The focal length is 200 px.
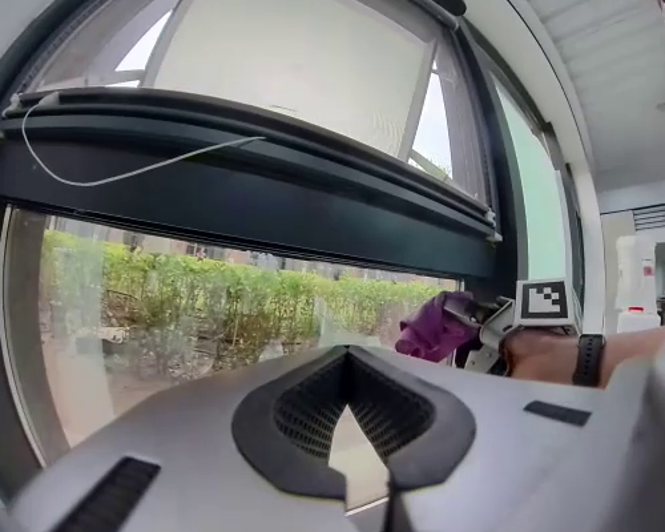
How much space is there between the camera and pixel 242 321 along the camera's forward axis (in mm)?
272

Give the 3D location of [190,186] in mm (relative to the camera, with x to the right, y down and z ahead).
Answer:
(-125, -67, 149)

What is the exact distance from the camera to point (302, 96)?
38.4 centimetres

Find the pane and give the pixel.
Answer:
(188, 298)

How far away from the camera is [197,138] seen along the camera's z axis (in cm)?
13.3

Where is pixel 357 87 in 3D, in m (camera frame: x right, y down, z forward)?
(0.062, -0.497, 0.434)

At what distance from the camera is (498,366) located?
7.35 inches

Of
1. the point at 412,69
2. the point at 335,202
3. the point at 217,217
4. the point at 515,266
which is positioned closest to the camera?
the point at 217,217

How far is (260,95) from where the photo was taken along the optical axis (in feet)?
1.158

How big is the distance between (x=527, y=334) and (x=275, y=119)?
33.9 centimetres

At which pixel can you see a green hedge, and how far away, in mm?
(254, 298), 275 mm

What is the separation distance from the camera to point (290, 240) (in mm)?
188

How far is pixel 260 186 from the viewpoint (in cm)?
17.1

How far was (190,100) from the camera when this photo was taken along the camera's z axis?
0.129m

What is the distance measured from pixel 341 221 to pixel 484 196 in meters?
0.318

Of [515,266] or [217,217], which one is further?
[515,266]

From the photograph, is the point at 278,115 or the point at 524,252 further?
the point at 524,252

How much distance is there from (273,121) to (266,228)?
10.2cm

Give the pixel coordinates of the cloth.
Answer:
[438, 325]

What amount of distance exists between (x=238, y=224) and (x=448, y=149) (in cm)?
54.5
